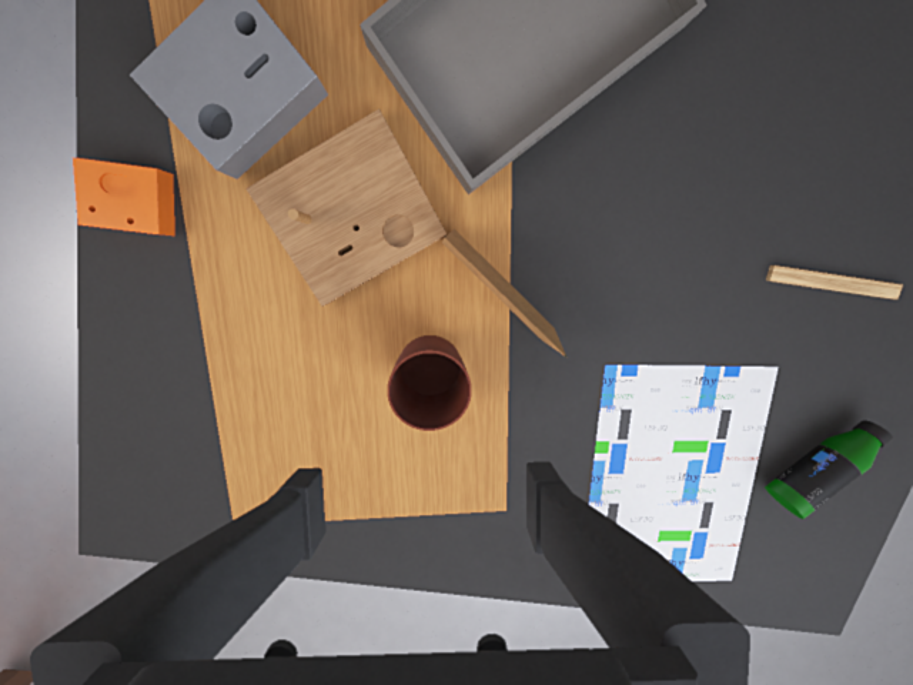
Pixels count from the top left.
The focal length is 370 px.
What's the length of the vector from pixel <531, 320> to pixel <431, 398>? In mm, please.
approx. 142 mm
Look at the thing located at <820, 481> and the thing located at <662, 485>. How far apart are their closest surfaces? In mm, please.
approx. 13 mm
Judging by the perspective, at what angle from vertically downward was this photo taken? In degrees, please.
approx. 13 degrees
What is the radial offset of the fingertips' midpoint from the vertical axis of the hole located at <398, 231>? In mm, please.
approx. 121 mm
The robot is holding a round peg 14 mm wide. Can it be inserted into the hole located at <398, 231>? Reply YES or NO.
YES
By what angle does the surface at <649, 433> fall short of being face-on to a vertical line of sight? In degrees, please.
approx. 0 degrees
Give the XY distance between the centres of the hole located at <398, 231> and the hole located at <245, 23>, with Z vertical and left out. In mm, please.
approx. 197 mm
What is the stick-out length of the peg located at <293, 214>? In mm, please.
approx. 36 mm
